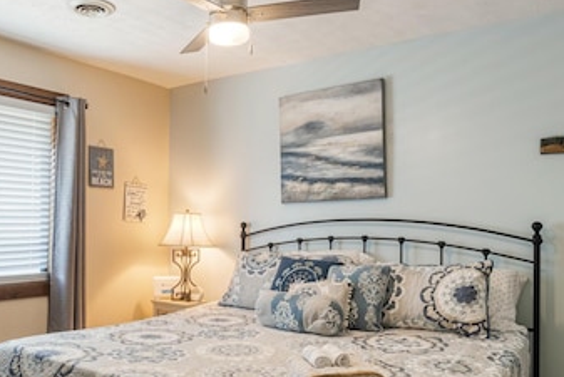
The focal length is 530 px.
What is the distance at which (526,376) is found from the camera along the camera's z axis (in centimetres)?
271

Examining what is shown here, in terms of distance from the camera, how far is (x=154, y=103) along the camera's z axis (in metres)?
4.44

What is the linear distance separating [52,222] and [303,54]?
6.87 feet

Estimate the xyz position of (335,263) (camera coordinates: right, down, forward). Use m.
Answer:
(0.30, 0.45, 3.17)

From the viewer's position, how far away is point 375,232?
3.63 metres

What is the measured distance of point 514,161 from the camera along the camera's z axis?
326cm

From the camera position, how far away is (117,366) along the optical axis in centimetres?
194

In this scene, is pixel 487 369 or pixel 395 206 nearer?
pixel 487 369

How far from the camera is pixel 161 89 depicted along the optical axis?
178 inches

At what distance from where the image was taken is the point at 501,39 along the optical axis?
336 centimetres

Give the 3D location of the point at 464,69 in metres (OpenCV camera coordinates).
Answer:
(1.06, -0.69, 3.44)

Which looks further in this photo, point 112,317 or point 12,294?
point 112,317

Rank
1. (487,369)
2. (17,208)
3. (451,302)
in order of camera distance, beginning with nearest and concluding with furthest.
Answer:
(487,369) < (451,302) < (17,208)

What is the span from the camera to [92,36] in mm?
3274

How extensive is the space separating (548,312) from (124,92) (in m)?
3.23

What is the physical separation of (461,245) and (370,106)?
1058 mm

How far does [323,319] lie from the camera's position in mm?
2645

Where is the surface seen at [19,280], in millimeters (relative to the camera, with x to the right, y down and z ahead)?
(-1746, 607, 3267)

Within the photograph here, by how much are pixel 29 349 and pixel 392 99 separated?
2.67 metres

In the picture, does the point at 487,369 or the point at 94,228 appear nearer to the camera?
the point at 487,369

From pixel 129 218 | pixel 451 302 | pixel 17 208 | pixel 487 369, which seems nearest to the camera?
pixel 487 369

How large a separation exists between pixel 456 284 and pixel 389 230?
81 cm

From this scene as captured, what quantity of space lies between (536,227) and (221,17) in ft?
6.72
